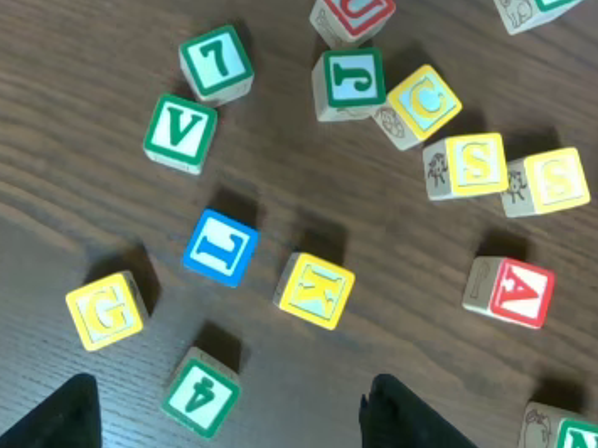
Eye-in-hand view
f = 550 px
### Let me know whether the yellow cube near (315, 285) exceeds 3 in in width.
(a) Yes
(b) No
(b) No

### Quick one: depth of the yellow cube near (315, 285)?
(a) 5.3 in
(b) 10.6 in
(b) 10.6 in

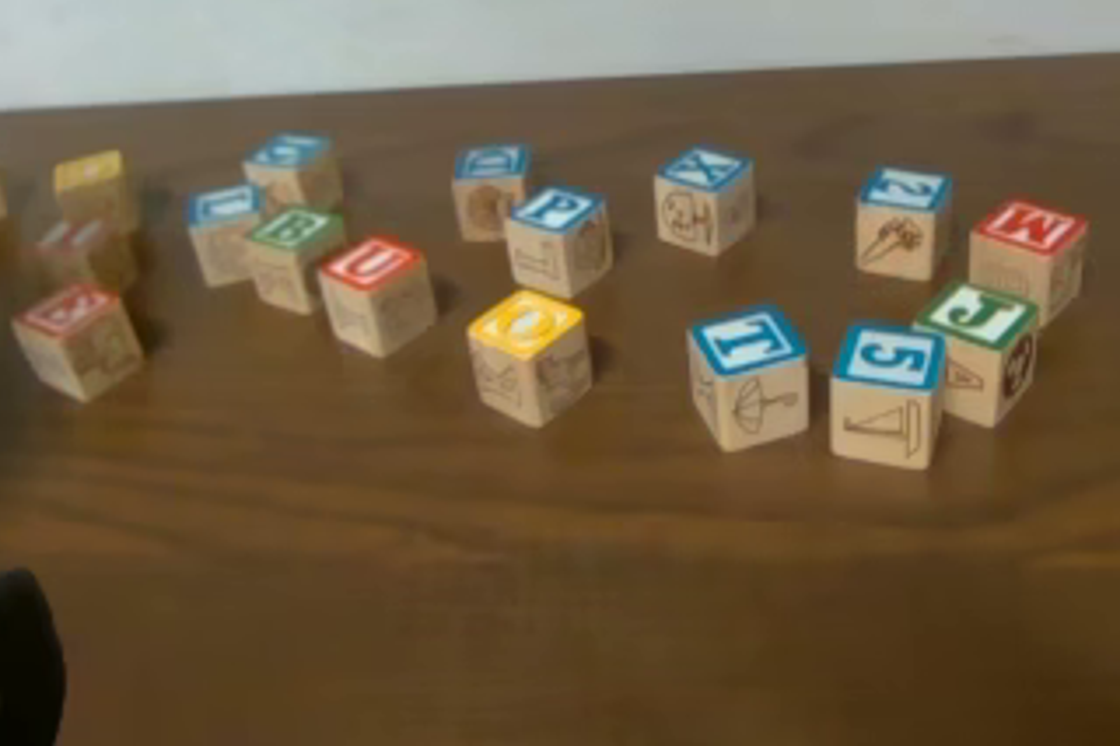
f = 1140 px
### Let me know whether the red-faced cube near (379, 292) exceeds 0.7 in in width.
(a) Yes
(b) No
(a) Yes

### Quick one: depth of the red-faced cube near (379, 292)?
(a) 16.2 in
(b) 27.5 in
(c) 9.5 in
(d) 46.8 in
(a) 16.2 in

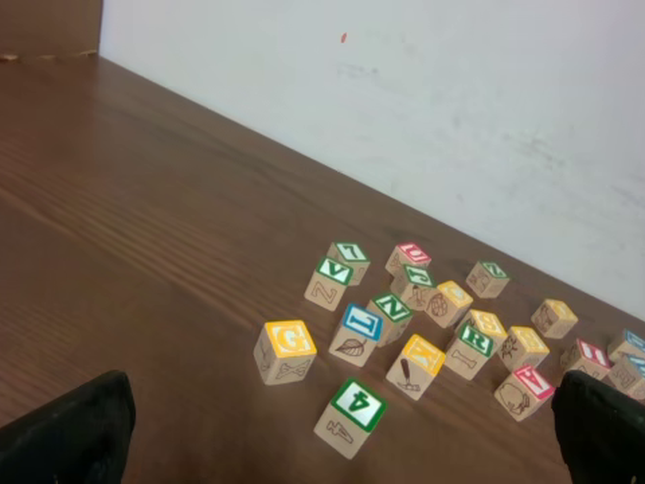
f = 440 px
### Quick one: depth of the cube near (356, 408)?
(a) 10.5 in
(b) 7.1 in
(c) 15.7 in
(a) 10.5 in

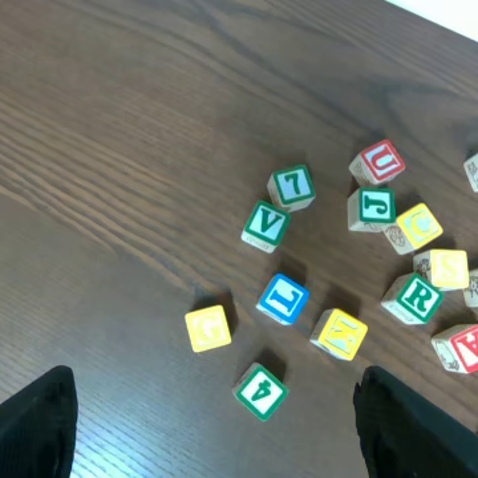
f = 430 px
### Quick one: depth of the yellow cube near (207, 329)?
(a) 13.0 in
(b) 40.7 in
(c) 23.0 in
(a) 13.0 in

